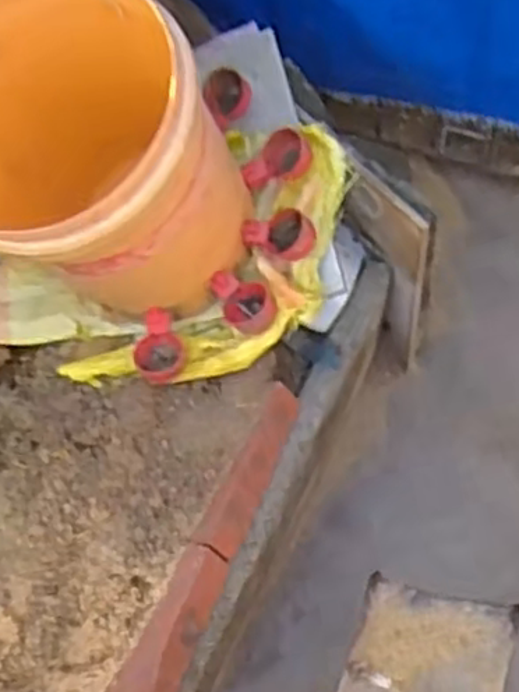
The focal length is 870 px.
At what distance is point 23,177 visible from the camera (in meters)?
0.984

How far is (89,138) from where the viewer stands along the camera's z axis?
99.7 cm

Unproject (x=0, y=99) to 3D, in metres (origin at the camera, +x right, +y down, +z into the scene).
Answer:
(-0.274, -0.259, 0.950)

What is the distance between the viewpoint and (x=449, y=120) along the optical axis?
1.541 m

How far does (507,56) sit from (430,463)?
652 mm

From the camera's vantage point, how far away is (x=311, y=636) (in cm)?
126.9

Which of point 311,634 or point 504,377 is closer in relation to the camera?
point 311,634

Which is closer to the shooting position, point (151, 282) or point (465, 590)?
point (151, 282)

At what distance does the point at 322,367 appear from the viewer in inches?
46.80

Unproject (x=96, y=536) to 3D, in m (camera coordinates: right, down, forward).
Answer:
(-0.196, 0.231, 1.041)

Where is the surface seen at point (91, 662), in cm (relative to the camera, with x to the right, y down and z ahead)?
(-19.1, 35.9, 96.7)

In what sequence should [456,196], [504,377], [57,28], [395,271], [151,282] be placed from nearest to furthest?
[57,28] < [151,282] < [395,271] < [504,377] < [456,196]

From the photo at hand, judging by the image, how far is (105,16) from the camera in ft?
3.118

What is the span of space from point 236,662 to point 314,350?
462 mm

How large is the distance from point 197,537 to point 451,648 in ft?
1.110

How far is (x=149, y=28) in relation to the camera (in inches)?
37.88

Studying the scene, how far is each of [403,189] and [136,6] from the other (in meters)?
0.499

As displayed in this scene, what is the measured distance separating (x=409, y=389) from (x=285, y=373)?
35.4 centimetres

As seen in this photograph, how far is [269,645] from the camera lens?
125.4cm

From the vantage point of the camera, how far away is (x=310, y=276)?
1099mm

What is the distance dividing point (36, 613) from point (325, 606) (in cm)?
47.2

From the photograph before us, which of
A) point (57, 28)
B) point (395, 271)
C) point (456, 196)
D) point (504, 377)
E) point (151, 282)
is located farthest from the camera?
point (456, 196)

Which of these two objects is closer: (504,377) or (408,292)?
(408,292)
